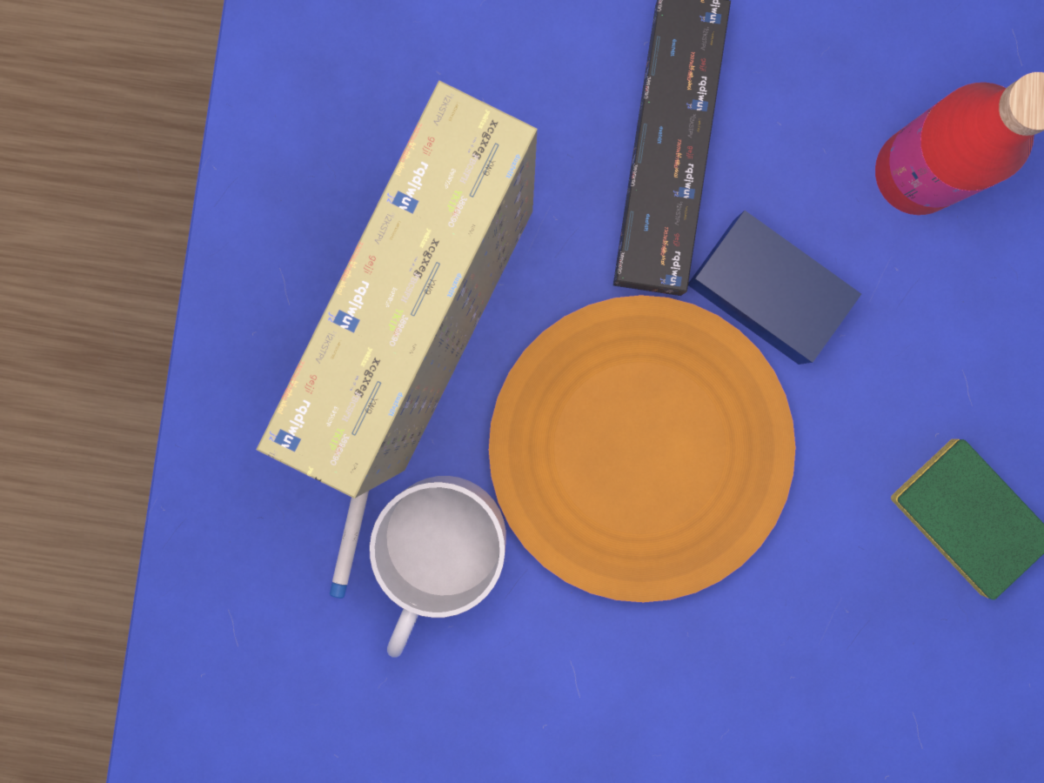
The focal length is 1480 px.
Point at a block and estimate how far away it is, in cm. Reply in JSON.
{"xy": [774, 289], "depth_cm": 95.3}
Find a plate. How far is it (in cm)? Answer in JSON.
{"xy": [642, 448], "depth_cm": 99.7}
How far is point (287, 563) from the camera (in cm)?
100.0
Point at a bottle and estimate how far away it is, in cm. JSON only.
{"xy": [961, 145], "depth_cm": 84.2}
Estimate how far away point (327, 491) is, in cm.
100.1
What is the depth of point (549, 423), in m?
0.995
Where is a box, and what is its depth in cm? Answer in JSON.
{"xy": [408, 297], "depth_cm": 69.9}
